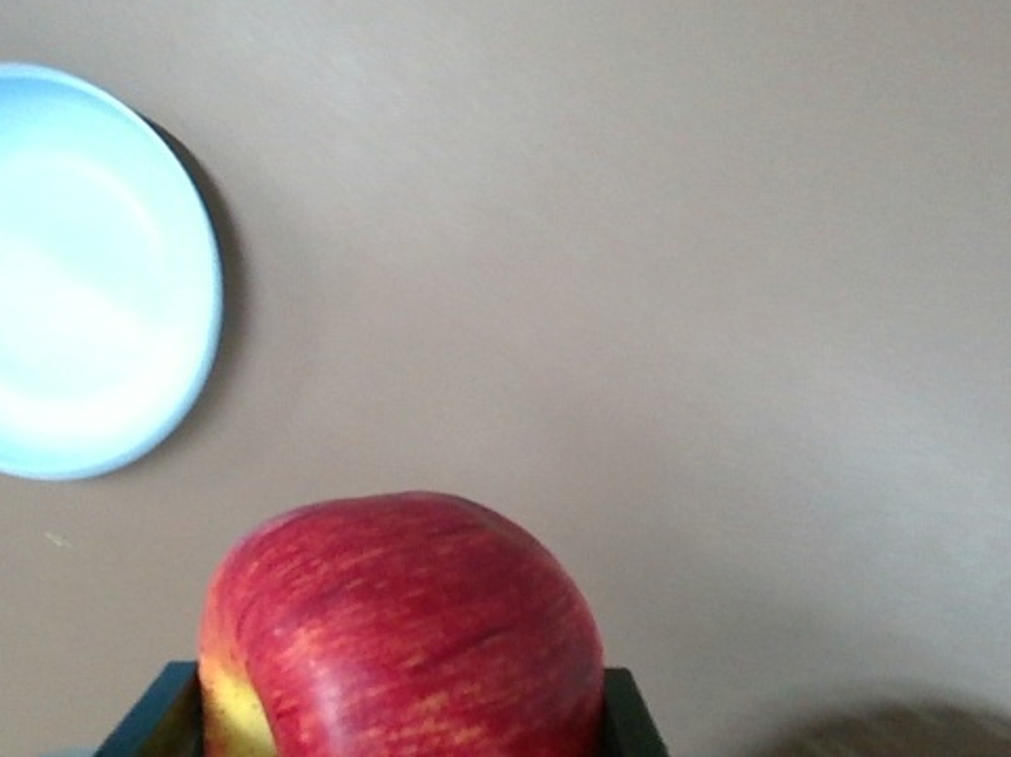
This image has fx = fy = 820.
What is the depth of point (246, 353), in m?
0.420
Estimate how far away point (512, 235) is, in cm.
39.4
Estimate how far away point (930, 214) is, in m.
0.370
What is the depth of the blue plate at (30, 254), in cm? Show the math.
Physical span ≈ 20.4 cm
Opposite edges: (30, 66), (30, 477)
Span in the image = 477 − 66 = 411 px
Distance from the camera = focal length × physical span / span in the image = 820 × 20.4 / 411 = 40.7 cm
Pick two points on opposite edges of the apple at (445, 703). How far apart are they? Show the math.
Physical span ≈ 6.6 cm
Opposite edges: (204, 703), (600, 703)
Span in the image = 600 − 204 = 396 px
